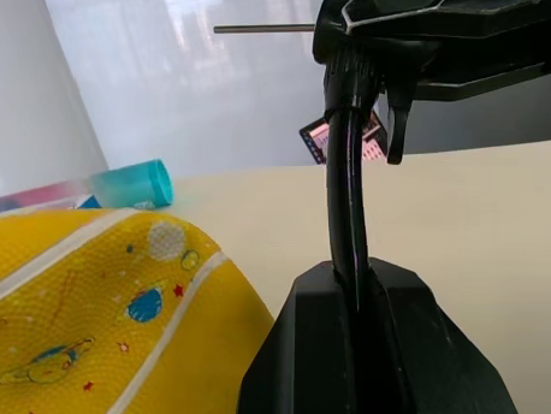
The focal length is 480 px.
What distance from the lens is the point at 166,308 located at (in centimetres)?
17.7

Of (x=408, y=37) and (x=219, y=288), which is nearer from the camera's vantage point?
(x=408, y=37)

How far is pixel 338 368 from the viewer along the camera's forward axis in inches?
2.42

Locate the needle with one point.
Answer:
(264, 28)

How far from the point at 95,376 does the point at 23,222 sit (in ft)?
0.189

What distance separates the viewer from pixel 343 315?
7.2cm

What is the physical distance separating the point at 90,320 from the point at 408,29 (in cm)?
13.8

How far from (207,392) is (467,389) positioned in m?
0.123

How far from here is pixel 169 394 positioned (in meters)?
0.165

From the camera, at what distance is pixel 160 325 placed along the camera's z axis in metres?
0.176

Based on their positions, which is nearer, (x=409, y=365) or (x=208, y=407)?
(x=409, y=365)

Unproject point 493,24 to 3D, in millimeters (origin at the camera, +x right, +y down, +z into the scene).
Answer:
(41, -34, 87)

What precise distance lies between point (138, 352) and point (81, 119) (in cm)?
93.1

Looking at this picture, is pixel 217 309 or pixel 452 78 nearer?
pixel 452 78

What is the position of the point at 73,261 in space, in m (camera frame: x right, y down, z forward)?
(-0.066, 0.018, 0.158)

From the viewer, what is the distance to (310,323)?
0.070 metres

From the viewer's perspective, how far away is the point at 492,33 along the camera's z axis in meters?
0.088

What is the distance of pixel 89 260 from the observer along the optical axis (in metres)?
0.162
